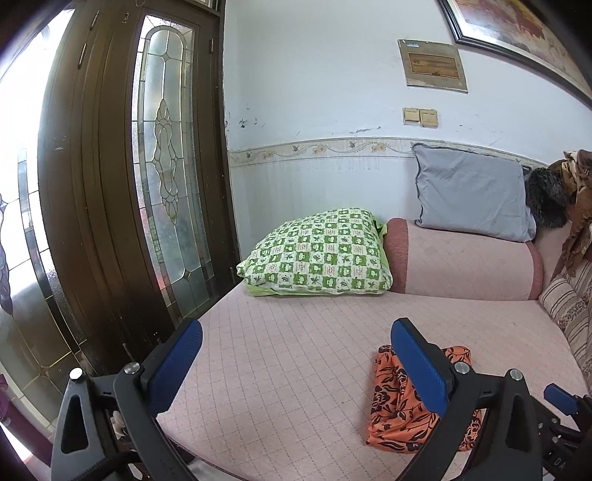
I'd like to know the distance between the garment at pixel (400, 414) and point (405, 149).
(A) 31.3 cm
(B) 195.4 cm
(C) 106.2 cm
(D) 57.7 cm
(C) 106.2 cm
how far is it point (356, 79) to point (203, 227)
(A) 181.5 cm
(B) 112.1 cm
(B) 112.1 cm
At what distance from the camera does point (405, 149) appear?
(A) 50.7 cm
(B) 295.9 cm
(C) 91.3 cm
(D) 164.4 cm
(C) 91.3 cm
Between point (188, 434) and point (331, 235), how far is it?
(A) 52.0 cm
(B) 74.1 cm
(B) 74.1 cm
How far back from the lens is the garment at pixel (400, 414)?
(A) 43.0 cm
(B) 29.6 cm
(B) 29.6 cm
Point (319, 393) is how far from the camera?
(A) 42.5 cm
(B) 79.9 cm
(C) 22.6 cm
(A) 42.5 cm
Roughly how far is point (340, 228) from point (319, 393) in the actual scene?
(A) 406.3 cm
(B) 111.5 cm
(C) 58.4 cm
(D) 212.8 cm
(C) 58.4 cm
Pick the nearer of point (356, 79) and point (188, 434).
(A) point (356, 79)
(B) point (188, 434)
(B) point (188, 434)
